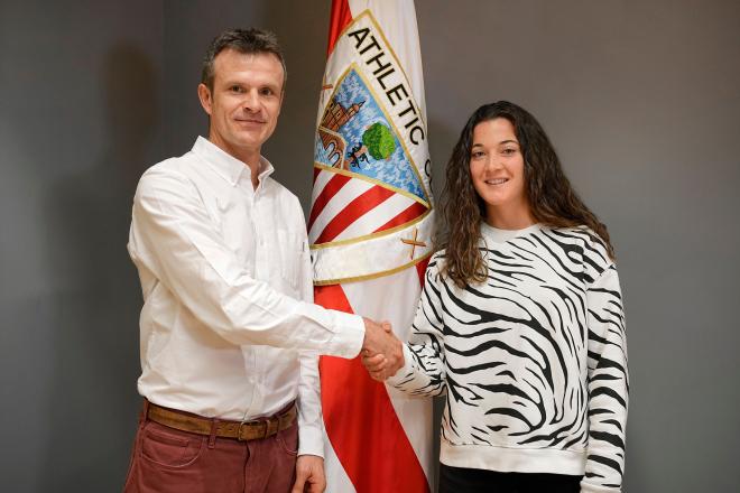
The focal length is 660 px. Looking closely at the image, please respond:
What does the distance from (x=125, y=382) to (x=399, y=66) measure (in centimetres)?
146

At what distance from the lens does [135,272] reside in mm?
2389

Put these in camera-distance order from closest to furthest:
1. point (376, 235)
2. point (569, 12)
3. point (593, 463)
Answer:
point (593, 463)
point (376, 235)
point (569, 12)

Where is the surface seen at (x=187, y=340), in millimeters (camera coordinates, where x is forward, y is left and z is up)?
(1439, 399, -205)

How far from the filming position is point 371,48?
1.91 metres

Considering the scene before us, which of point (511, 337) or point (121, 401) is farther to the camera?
point (121, 401)

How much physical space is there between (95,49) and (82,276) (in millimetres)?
765

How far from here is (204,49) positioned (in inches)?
106

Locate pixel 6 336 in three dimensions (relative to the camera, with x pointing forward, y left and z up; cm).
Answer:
(191, 106, -26)

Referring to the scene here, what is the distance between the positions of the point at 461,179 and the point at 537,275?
1.13 feet

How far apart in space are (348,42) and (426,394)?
1038mm

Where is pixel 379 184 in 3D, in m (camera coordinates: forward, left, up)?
(1.87, -0.03, 0.18)

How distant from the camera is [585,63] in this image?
7.05 feet

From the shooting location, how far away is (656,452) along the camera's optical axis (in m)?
2.03

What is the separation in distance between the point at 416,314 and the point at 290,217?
16.9 inches

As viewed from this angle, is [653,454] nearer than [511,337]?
No

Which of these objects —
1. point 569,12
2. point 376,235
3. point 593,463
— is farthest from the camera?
point 569,12

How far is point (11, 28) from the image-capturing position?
1927mm

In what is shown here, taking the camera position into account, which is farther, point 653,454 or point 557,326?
point 653,454

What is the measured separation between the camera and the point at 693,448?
1.99m

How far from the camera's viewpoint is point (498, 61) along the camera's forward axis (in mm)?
2281

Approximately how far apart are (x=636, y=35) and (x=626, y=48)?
0.16ft

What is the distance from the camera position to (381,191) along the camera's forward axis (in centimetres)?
187
